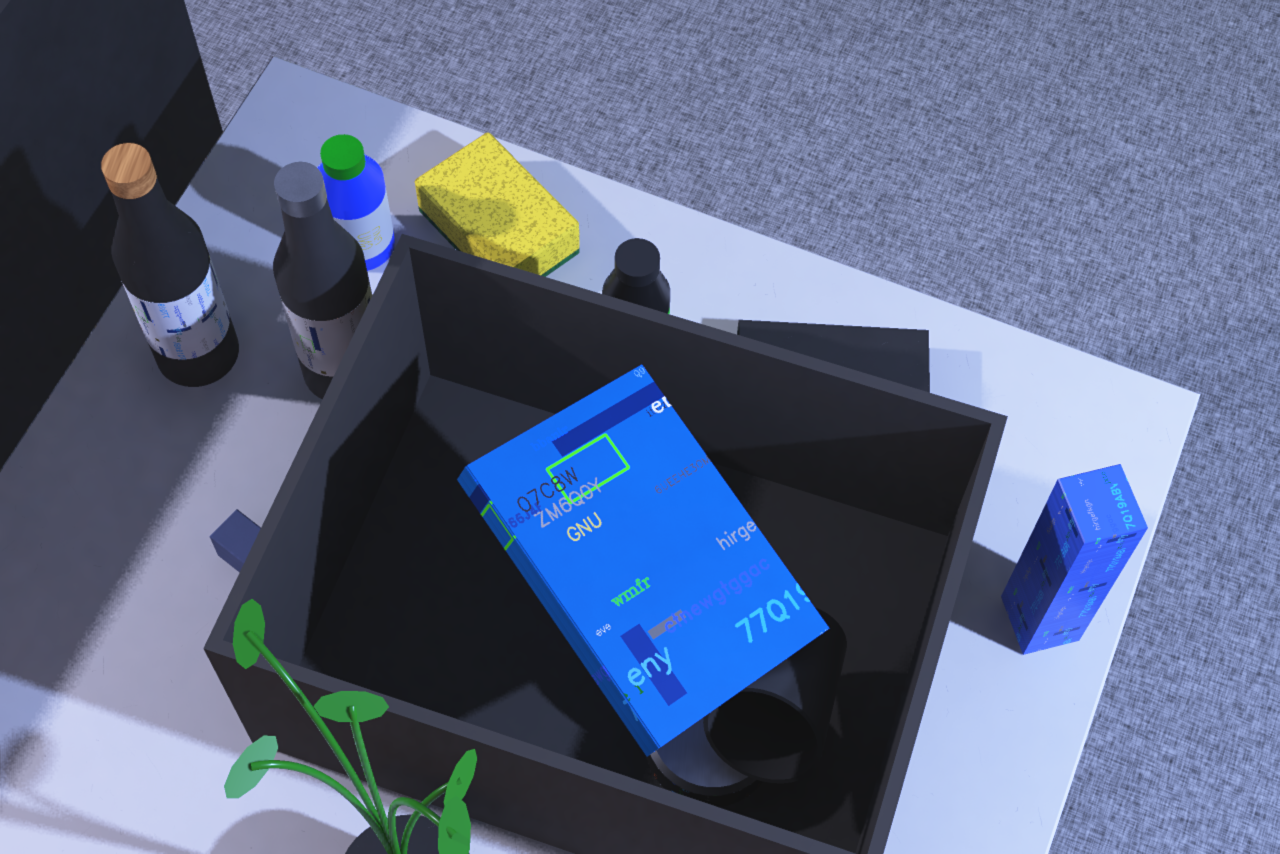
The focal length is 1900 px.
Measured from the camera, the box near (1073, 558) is 1.13 metres away.
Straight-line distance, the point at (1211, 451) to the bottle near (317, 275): 1.44 metres.
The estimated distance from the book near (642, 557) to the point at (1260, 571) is 1.35 metres.
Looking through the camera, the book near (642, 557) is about 1.12 metres away.
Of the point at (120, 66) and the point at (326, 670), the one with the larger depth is the point at (120, 66).
